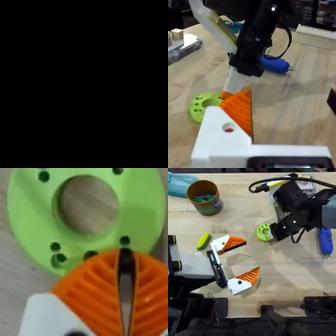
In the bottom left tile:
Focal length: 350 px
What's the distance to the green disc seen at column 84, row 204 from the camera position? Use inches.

8.3 in

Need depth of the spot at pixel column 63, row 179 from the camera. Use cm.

20.5 cm

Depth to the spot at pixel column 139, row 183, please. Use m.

0.200 m

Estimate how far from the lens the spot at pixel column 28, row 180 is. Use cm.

20.7 cm

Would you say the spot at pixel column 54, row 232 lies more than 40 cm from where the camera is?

Nope

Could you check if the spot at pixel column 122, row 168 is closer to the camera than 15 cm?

Nope

